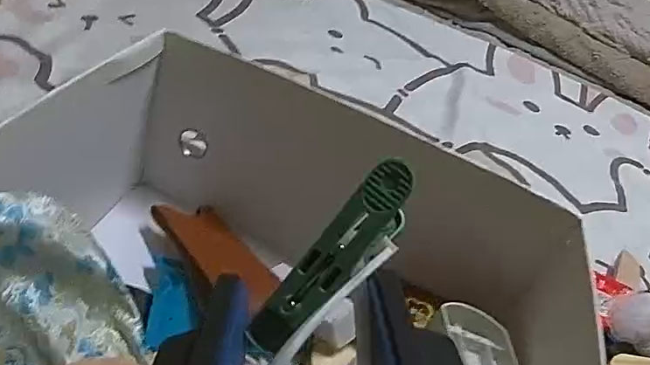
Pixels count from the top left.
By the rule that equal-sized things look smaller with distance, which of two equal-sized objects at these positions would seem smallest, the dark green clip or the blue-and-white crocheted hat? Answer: The blue-and-white crocheted hat
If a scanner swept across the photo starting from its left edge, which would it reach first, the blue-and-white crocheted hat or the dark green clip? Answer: The blue-and-white crocheted hat
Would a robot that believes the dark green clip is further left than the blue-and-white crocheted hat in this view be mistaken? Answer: Yes
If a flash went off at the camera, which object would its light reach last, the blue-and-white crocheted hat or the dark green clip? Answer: The blue-and-white crocheted hat
